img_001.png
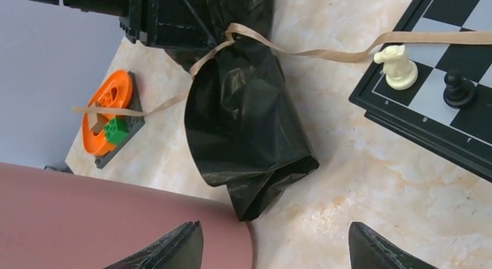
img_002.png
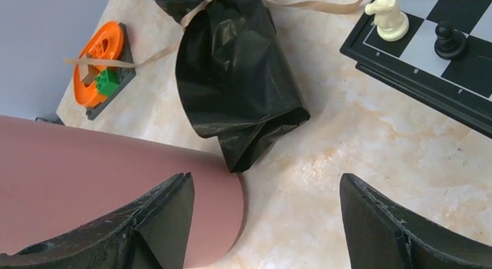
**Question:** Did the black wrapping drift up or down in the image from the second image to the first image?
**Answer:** down

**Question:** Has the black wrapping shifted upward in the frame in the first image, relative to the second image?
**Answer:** no

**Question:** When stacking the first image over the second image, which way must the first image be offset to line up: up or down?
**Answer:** up

